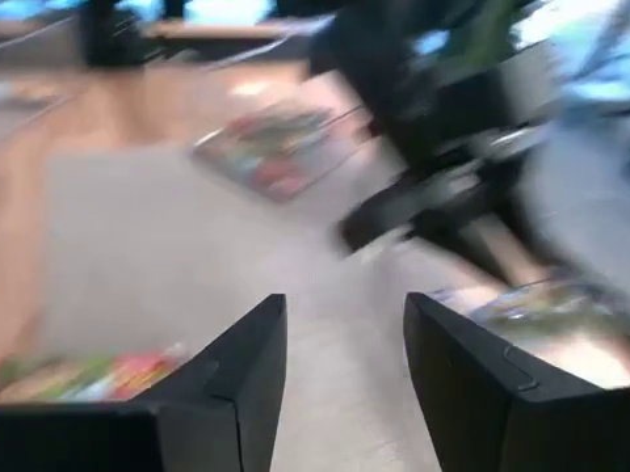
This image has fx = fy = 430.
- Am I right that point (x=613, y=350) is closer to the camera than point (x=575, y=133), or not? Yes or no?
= Yes
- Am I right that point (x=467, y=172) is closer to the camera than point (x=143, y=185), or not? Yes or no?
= Yes
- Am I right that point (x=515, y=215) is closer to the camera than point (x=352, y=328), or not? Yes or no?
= No
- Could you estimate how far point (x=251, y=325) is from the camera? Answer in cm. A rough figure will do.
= 9
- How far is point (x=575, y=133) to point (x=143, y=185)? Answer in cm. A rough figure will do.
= 342
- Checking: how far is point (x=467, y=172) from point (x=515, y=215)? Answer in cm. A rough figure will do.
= 28
